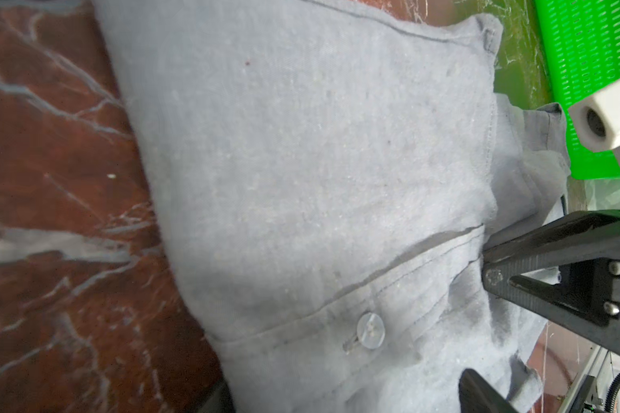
### How far is the pale button at (369,325) laterally from where the fingertips are?
10 millimetres to the right.

### How far forward is the pale button at (369,325), measured from the fingertips along where the gripper points?
About 21 millimetres.

